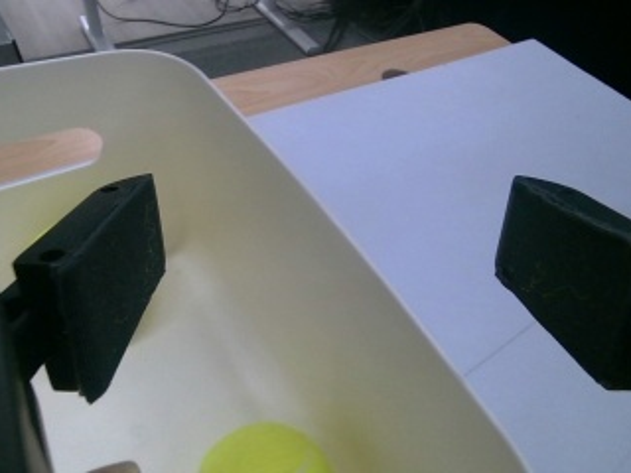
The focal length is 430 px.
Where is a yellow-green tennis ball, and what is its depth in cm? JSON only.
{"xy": [265, 448], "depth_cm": 23.0}
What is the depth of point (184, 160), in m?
0.25
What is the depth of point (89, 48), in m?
1.60
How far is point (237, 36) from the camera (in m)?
1.82
